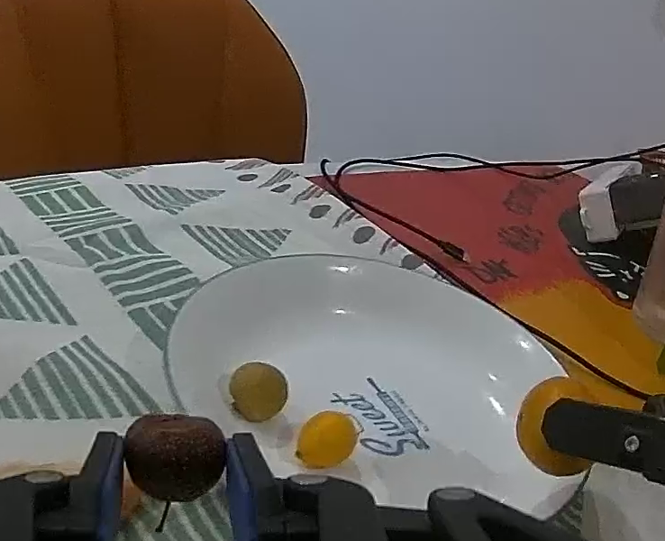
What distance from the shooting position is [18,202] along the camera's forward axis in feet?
1.460

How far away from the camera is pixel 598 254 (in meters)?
0.629

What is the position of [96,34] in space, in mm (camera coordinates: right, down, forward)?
(-268, -283, 725)

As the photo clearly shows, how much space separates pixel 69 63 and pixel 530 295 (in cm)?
54.4

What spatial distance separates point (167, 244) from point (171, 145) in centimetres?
43.4

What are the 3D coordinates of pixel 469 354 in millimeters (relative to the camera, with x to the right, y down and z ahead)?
(77, 46, 367)

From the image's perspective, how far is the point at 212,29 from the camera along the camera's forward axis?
2.697 feet

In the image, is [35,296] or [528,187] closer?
[35,296]

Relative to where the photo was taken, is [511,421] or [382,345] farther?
[382,345]

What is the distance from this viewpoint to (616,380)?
0.422 meters

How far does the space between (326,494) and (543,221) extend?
61.4 cm

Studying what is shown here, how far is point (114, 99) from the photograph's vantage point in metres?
0.765

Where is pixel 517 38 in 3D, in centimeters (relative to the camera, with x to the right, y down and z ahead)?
(29.0, -34.1, 93.9)

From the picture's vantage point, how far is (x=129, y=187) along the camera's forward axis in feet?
1.660

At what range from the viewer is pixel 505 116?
0.988 meters

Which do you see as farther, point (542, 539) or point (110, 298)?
point (110, 298)

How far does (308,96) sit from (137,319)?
3.422ft

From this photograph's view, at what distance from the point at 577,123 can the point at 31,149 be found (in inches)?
28.19

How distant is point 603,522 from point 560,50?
2.481ft

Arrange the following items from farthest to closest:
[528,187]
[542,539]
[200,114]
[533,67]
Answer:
1. [533,67]
2. [200,114]
3. [528,187]
4. [542,539]

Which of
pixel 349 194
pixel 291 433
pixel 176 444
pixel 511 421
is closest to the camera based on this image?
pixel 176 444

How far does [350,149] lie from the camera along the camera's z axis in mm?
1263

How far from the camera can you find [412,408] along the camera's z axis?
1.111ft
